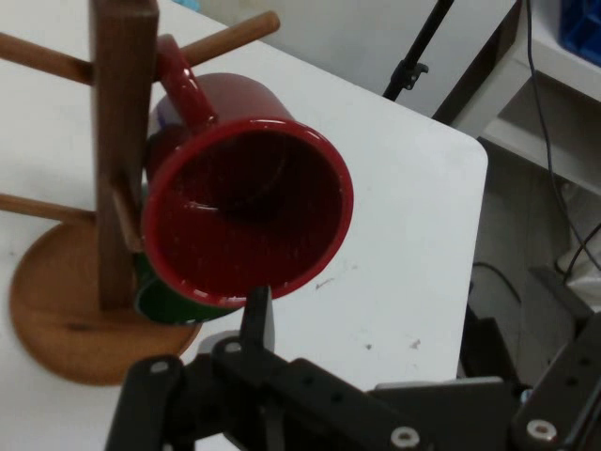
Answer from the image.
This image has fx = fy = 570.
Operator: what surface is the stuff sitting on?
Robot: A white tabletop.
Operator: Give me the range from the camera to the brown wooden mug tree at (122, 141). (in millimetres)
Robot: The distance between the lens and the brown wooden mug tree at (122, 141) is 269 mm.
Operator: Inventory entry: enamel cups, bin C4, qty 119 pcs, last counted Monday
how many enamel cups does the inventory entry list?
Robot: The entry lists 119 pcs.
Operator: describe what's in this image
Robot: A red mug hangs on a wooden mug tree with a green mug below it, and a black gripper is in the foreground.
